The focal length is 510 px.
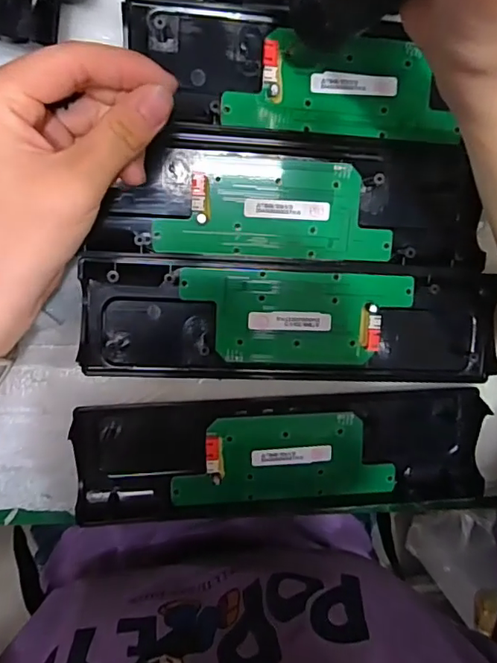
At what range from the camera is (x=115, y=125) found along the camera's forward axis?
20.9cm

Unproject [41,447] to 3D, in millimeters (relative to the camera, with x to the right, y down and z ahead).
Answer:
(-122, 68, 305)

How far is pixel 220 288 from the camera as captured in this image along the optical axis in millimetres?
294

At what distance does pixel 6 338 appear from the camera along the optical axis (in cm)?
22.6

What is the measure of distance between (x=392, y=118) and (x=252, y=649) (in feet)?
0.965

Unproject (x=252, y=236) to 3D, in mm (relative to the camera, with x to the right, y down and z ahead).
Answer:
(2, -54, 293)

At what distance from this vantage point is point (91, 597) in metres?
0.328

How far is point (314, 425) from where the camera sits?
1.026ft

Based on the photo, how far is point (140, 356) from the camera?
0.998 feet

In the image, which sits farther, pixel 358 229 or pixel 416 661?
pixel 358 229

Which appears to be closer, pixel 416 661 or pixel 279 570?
pixel 416 661

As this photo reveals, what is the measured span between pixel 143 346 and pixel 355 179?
0.511 ft

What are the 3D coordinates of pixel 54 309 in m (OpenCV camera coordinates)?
(-0.113, -0.013, 0.298)

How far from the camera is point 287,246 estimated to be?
29.6cm

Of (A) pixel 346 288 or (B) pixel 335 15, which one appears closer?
(B) pixel 335 15

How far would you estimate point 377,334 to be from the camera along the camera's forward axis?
0.303 meters

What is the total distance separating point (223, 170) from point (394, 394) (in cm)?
17.3

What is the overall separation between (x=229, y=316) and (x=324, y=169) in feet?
0.326

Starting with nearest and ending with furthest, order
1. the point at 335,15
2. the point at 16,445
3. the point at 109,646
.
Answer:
the point at 335,15 → the point at 109,646 → the point at 16,445

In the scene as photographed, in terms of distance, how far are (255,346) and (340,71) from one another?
0.162 meters

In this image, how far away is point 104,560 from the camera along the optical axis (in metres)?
0.416

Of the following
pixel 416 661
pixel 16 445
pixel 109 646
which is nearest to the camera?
pixel 416 661

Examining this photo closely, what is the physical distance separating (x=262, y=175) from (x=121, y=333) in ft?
0.399
